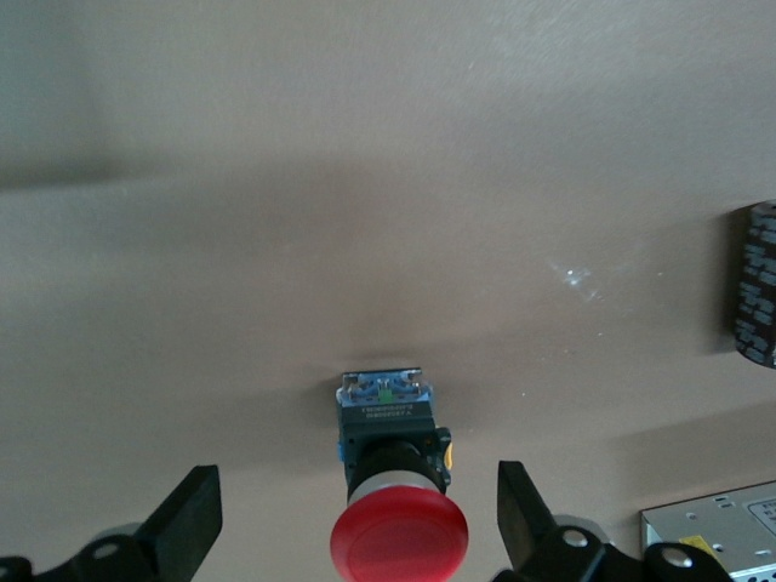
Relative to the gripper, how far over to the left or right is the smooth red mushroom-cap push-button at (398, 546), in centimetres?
1.2 cm to the right
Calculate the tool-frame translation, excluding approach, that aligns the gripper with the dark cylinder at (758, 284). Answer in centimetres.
15.2 cm to the right and 6.5 cm up
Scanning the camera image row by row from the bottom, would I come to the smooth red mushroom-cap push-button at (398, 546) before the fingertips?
yes
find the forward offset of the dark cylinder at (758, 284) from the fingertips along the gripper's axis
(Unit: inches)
0.9 in
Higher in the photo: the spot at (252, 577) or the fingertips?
the fingertips
